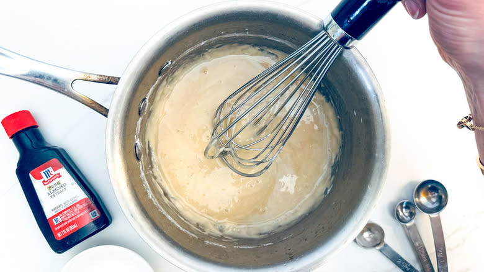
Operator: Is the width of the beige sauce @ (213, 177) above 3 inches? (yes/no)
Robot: Yes.
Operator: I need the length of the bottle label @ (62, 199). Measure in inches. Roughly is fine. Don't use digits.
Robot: Two inches.
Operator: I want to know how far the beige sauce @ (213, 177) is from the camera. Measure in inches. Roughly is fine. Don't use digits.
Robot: Fourteen inches.
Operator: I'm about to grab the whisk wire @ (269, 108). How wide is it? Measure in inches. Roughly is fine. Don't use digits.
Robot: Two inches.
